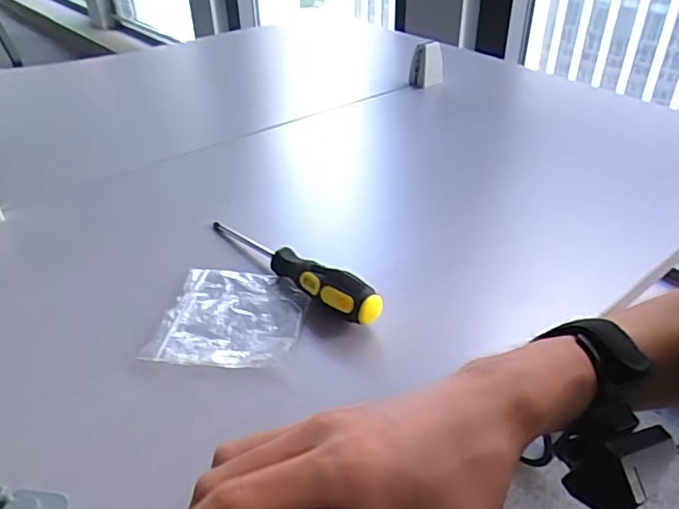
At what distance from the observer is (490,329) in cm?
110.3

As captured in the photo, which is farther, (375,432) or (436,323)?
(436,323)

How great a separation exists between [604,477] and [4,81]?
116.7cm

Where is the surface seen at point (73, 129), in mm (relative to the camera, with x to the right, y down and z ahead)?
(-553, -260, 1206)

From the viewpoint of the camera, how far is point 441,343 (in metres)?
1.072

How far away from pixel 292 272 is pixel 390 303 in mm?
591

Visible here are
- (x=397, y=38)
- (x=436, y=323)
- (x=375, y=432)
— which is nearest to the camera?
(x=375, y=432)

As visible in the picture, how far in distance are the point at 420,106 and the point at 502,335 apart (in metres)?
0.511

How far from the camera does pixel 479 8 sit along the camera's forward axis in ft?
4.611

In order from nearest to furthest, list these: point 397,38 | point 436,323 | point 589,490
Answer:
1. point 589,490
2. point 436,323
3. point 397,38

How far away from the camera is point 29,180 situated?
4.114ft

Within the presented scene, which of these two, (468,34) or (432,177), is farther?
(468,34)

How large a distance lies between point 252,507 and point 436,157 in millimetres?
782

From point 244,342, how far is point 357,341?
0.081 meters

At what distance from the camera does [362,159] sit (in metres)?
0.864

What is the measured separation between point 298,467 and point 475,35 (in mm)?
1498

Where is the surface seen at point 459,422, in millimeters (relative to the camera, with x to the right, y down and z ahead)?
(49, 68, 227)

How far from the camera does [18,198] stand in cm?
127.0

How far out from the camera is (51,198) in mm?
1307

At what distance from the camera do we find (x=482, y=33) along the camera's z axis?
1.484 meters

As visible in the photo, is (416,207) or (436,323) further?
(436,323)

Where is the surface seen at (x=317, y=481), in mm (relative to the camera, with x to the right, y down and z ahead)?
(-8, 81, 201)

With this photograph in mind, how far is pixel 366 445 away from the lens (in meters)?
0.210
